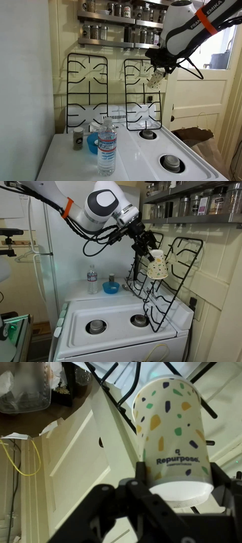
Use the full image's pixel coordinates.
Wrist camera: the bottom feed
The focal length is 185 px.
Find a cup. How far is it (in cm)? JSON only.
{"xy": [170, 429], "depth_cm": 15.5}
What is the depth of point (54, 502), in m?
1.185
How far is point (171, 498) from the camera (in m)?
0.159
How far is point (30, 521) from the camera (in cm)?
113.9
